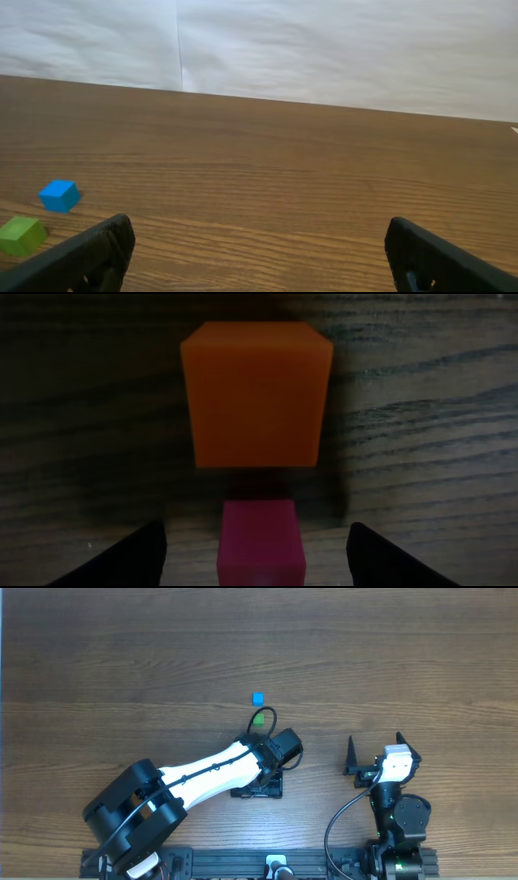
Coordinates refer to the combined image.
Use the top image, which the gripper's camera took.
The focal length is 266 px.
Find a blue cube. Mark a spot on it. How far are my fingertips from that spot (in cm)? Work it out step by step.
Where the fingertips would meet: pixel (258, 230), depth ≈ 9.9 cm
Blue cube: pixel (59, 195), depth ≈ 30.0 cm
Ahead = object depth - fingertip depth = 30.0 - 9.9 = 20.1 cm
Right of the fingertips ≈ -22.6 cm
Down from the fingertips ≈ 2.2 cm
Total distance = √(ahead² + right² + down²) = √(20.1² + (-22.6)² + 2.2²) = 30.3 cm
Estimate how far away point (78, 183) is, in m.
0.354
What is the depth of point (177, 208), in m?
0.329
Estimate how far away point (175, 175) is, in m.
0.381
